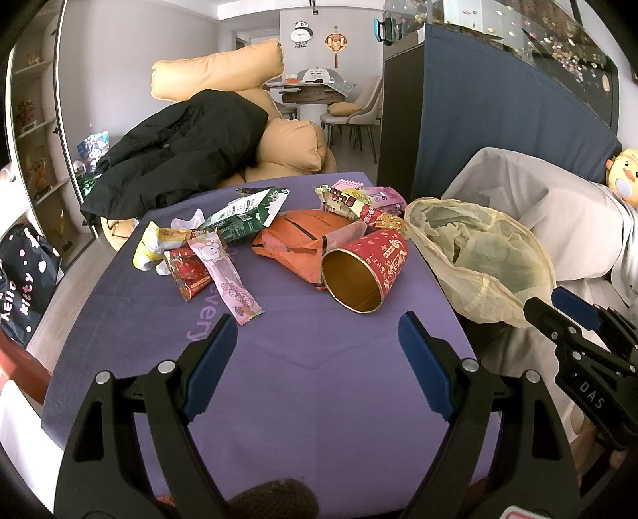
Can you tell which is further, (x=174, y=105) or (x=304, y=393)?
(x=174, y=105)

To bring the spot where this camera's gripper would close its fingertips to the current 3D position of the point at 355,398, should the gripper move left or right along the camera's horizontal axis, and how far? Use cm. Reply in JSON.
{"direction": "right", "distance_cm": 3.3}

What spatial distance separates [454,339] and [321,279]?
6.14 inches

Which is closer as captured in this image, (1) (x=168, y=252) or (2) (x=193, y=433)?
(2) (x=193, y=433)

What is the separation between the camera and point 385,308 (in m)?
0.25

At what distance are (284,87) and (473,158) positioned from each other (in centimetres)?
271.8

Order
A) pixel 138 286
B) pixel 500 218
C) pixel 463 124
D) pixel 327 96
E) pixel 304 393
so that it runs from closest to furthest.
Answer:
pixel 304 393
pixel 138 286
pixel 500 218
pixel 463 124
pixel 327 96

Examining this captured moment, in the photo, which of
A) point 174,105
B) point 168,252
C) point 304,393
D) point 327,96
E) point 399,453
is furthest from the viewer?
point 327,96

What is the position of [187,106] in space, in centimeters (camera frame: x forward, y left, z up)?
(66.2, 45.8, 52.7)

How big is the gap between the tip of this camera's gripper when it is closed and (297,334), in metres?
0.11

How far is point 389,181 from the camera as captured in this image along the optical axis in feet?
2.65

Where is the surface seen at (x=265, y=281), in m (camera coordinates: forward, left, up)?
(0.293, 0.062, -0.032)

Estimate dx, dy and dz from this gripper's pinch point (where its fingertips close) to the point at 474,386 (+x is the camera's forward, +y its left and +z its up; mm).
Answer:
(-74, -49, -6)

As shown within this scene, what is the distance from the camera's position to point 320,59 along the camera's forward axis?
3.17 metres

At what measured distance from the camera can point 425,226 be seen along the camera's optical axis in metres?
0.35

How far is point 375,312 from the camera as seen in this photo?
0.805ft

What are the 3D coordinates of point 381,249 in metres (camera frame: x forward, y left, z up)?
(0.235, -0.064, 0.005)

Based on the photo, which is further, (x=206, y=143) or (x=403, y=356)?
(x=206, y=143)

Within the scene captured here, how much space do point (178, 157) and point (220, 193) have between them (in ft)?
0.59

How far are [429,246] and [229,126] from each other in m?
0.68

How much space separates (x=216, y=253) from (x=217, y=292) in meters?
0.05

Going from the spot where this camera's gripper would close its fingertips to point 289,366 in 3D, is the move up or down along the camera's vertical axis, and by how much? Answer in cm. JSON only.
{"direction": "down", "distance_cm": 6.6}

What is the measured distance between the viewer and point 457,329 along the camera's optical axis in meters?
0.22

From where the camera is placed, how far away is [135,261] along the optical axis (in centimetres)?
24.0

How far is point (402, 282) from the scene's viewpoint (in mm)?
275

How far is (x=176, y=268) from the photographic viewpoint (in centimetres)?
24.9

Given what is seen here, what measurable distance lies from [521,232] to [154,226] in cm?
53.8
